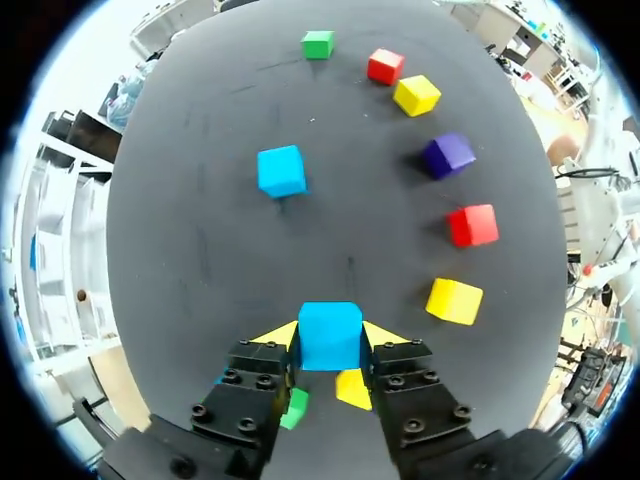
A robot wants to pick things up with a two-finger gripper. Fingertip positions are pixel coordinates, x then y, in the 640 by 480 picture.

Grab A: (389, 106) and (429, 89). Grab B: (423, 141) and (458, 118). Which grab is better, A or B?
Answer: A

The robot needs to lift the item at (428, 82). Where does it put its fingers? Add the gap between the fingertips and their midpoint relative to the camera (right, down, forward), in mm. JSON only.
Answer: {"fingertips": [[376, 91], [447, 106]], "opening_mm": 80, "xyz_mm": [87, -152, 166]}

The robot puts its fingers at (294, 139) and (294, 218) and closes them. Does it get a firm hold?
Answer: Yes

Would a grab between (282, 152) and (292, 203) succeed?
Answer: Yes

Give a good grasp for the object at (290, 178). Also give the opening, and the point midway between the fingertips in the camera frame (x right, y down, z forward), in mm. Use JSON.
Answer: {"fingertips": [[255, 182], [317, 172]], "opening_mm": 54, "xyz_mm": [-36, -56, 165]}

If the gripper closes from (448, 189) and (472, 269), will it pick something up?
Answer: Yes

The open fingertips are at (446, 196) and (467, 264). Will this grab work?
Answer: Yes

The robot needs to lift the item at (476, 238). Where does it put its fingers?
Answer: [[461, 200], [468, 256]]

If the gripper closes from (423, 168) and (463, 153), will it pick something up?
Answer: Yes

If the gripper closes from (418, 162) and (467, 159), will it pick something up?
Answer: Yes

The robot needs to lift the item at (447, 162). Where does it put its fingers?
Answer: [[428, 141], [454, 182]]

